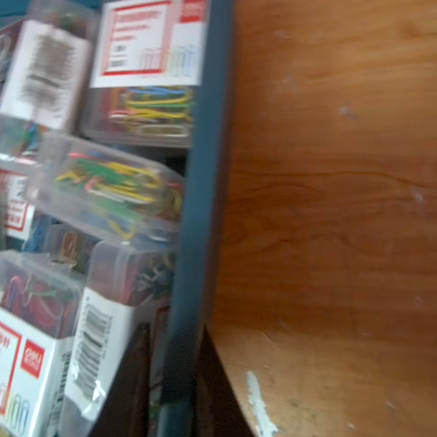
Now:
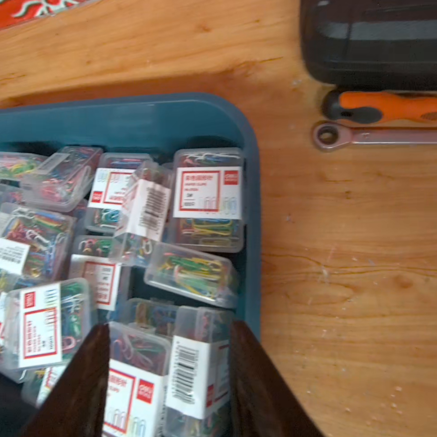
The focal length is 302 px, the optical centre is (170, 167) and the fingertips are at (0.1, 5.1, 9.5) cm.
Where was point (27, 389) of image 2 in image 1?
out of view
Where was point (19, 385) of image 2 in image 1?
out of view
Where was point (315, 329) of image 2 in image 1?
[400, 297]
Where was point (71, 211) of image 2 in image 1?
out of view
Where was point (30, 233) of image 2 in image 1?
out of view
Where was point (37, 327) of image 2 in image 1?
out of view
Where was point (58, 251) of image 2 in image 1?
out of view
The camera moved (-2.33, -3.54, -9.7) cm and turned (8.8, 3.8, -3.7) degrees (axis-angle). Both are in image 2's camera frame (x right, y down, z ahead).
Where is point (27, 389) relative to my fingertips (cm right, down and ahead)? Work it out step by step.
Match in image 1: out of view, so can't triangulate
Depth by eye ≈ 23.9 cm
Right of the camera ≈ -11.4 cm
Down from the camera ≈ 16.4 cm
Offset = (right, down, depth) - fingertips = (-11.4, 16.4, 23.9) - (0.1, 5.1, 9.5) = (-11.5, 11.3, 14.4) cm
Between the fingers? no
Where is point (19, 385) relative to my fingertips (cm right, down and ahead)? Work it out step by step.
Match in image 1: out of view, so can't triangulate
Depth by eye ≈ 24.8 cm
Right of the camera ≈ -12.4 cm
Down from the camera ≈ 16.7 cm
Offset = (right, down, depth) - fingertips = (-12.4, 16.7, 24.8) - (0.1, 5.1, 9.5) = (-12.5, 11.6, 15.3) cm
Between the fingers? no
